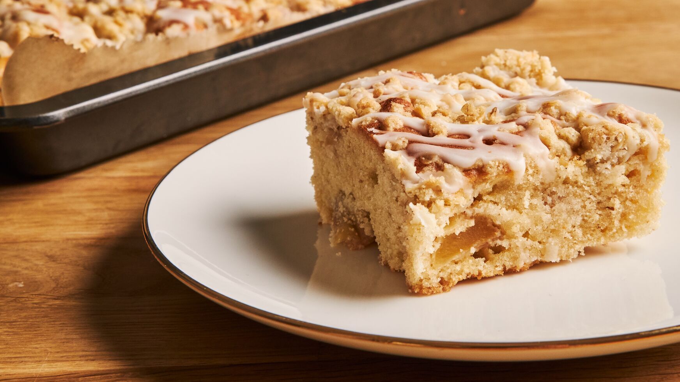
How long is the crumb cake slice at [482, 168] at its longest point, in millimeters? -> 90 millimeters.
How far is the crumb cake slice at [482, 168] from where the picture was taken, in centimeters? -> 31 centimeters.
